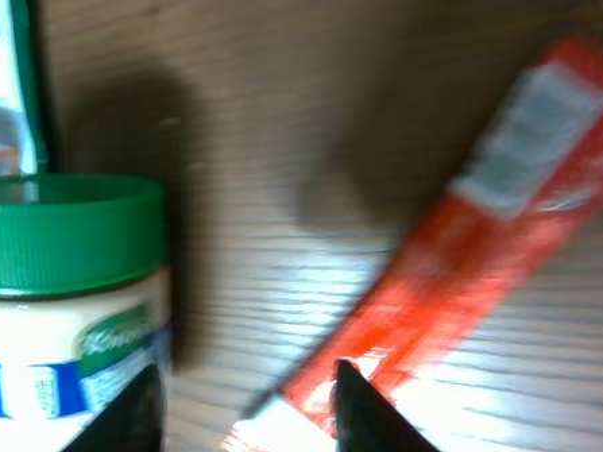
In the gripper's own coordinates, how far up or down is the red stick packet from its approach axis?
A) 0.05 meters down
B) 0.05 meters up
B)
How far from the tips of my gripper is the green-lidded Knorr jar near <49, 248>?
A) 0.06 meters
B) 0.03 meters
A)
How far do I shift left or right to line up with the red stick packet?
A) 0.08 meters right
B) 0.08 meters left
A)
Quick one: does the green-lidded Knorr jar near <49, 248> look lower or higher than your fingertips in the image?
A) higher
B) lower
A)
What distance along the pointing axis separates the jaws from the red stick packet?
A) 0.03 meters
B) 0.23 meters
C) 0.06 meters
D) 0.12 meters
A)
